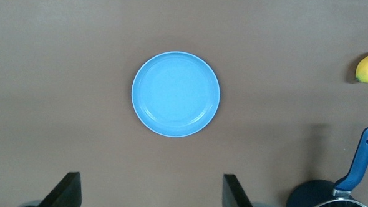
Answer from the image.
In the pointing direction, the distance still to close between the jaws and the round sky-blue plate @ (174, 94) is 40.2 centimeters.
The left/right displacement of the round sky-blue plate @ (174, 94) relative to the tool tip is 2.6 centimeters right.
